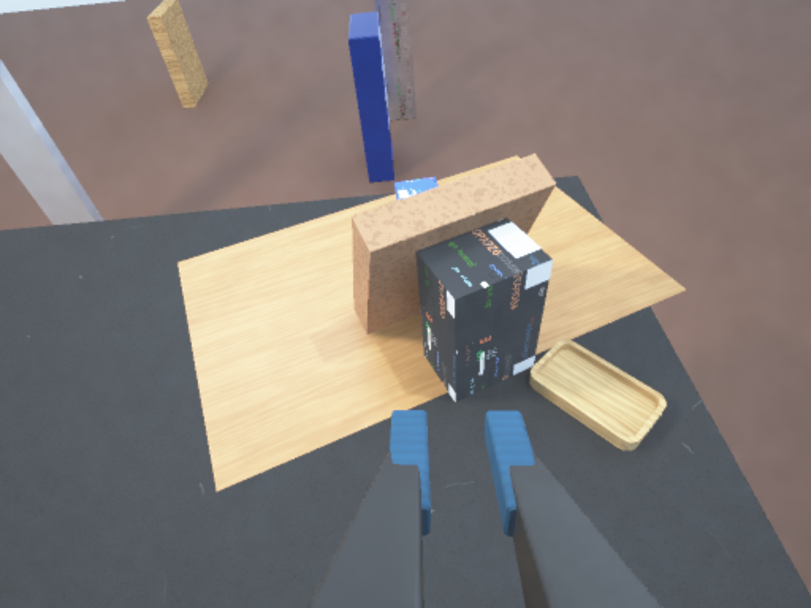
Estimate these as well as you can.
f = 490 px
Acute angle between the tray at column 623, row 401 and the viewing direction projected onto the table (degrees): 39 degrees
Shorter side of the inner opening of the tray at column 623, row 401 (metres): 0.05 meters
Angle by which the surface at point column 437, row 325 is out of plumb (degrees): 0 degrees
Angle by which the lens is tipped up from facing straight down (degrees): 44 degrees
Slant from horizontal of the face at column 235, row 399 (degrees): 0 degrees
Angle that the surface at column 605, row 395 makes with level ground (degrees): 0 degrees
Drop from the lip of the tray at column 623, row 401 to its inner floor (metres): 0.01 meters
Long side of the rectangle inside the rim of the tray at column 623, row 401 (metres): 0.09 meters
